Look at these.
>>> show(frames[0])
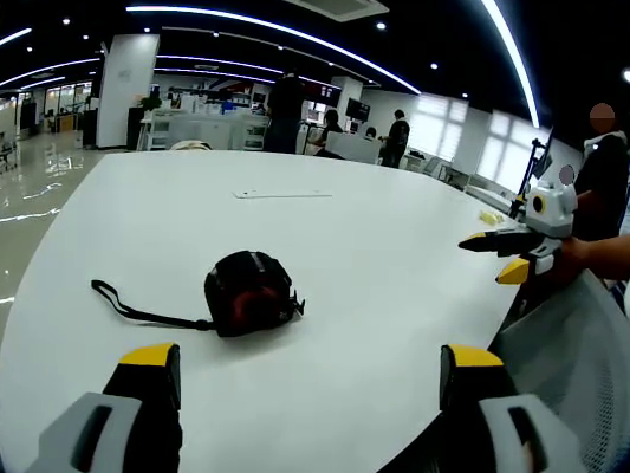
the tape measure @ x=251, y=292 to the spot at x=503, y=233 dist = 0.36 m
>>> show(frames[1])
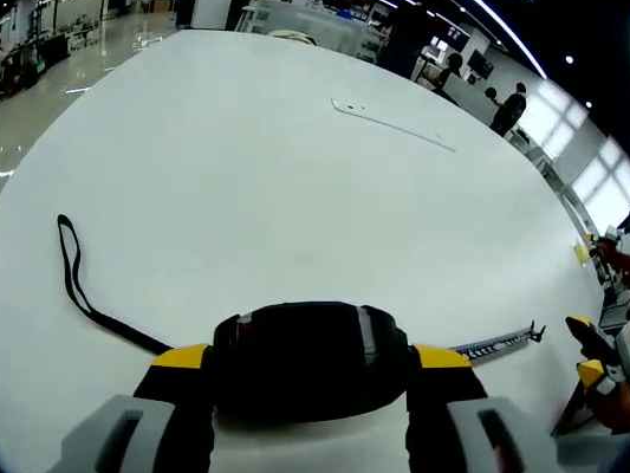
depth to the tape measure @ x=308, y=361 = 0.07 m
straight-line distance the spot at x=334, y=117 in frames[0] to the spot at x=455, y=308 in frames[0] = 3.65 m
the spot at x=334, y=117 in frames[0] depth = 3.46 m
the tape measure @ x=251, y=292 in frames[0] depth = 0.22 m
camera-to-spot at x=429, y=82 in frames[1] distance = 2.81 m
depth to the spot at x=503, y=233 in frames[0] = 0.30 m
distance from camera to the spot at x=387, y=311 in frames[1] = 0.18 m
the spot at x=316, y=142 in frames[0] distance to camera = 3.94 m
